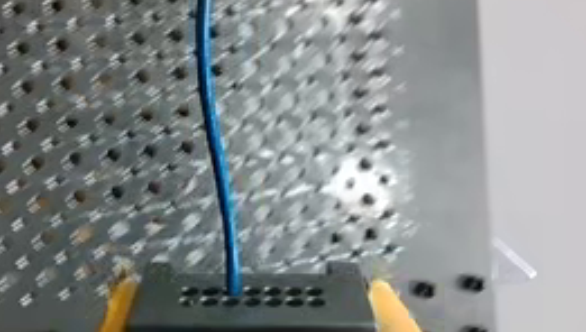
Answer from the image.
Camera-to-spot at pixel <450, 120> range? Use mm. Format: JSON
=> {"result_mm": 395}
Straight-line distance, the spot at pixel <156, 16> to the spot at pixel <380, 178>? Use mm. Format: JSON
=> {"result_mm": 152}
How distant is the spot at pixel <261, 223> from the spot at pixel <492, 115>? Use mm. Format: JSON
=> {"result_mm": 153}
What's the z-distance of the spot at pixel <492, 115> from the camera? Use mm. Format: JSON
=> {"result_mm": 413}
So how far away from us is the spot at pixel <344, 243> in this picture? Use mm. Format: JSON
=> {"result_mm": 383}
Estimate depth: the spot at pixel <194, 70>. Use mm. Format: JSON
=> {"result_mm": 365}
